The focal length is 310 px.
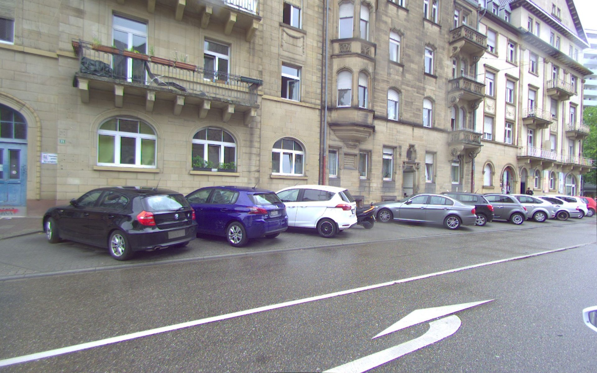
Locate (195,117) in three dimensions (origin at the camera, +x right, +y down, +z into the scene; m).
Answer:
(-4.40, -2.85, 12.81)

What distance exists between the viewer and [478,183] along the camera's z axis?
25.3 m

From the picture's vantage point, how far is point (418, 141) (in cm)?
2114

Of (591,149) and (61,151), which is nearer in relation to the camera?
(61,151)

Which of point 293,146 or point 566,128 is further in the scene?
point 566,128

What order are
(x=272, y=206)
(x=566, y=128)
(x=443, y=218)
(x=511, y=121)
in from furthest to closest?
(x=566, y=128) → (x=511, y=121) → (x=443, y=218) → (x=272, y=206)

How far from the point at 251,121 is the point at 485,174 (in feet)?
72.0

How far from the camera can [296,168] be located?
54.8 ft

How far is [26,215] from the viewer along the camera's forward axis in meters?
10.2

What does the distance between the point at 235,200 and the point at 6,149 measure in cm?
869

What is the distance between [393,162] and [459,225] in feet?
24.2

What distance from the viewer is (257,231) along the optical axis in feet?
25.1

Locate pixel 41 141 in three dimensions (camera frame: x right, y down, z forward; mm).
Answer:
(-8902, -1565, 10516)

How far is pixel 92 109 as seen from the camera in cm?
1091

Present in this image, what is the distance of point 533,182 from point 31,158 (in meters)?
39.1

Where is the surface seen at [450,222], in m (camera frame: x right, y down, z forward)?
(6.33, 1.36, 12.95)

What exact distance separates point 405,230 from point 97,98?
12135 mm

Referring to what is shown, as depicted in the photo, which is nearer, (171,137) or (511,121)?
(171,137)

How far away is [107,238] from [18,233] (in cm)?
364

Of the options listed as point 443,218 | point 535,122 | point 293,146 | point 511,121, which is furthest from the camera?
point 535,122

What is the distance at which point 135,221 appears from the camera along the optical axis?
6075 mm

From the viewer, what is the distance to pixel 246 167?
14067 millimetres

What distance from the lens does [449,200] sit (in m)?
13.0
